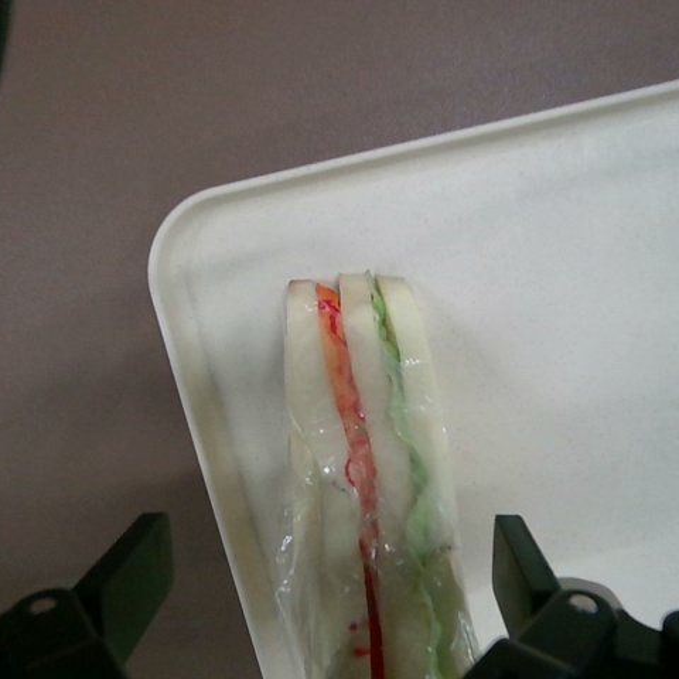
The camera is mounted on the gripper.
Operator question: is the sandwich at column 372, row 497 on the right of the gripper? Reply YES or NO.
YES

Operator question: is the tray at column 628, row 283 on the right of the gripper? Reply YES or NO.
YES

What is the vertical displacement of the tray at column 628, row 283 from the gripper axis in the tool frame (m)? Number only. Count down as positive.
-0.068

